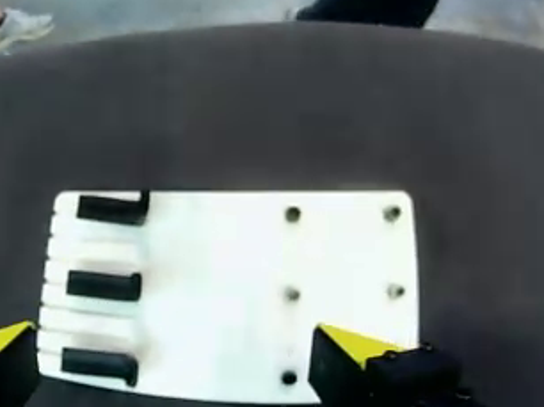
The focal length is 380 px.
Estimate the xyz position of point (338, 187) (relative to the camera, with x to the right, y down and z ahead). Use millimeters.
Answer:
(54, -13, 299)

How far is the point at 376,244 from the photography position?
278 mm

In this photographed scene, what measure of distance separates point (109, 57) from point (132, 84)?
0.05 m

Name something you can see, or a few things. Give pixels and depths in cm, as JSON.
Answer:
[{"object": "white board", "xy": [221, 292], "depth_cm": 26.6}]

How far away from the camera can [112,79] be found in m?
0.33

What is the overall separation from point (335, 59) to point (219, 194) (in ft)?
0.57

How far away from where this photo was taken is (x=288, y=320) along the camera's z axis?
0.26m

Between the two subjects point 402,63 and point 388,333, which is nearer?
point 388,333

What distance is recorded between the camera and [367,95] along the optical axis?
328 millimetres

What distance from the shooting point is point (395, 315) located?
0.855ft

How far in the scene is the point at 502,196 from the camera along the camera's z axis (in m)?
0.30

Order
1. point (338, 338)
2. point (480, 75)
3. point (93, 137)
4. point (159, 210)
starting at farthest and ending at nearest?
point (480, 75) → point (93, 137) → point (159, 210) → point (338, 338)

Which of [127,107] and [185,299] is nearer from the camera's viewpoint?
[185,299]

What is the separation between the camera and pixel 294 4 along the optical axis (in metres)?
1.32

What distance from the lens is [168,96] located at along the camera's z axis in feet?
1.06

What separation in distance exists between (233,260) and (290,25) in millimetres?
241

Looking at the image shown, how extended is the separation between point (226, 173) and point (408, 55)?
0.22 metres

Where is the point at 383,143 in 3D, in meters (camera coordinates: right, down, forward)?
(0.097, -0.051, 0.312)
